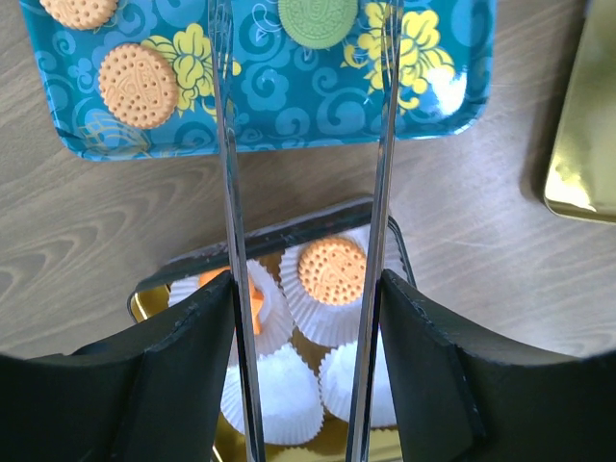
(1) distance camera the spot at <590, 397>
Solution: roughly 4.1 centimetres
(2) In this image, is the spot at <166, 251> over 10 centimetres away from the camera?
Solution: yep
(3) What's the z-distance of the spot at <203, 109> from the camera?
Solution: roughly 23.8 centimetres
(4) Checking: how far is the spot at <377, 17> from my camera right now?
Solution: roughly 21.5 centimetres
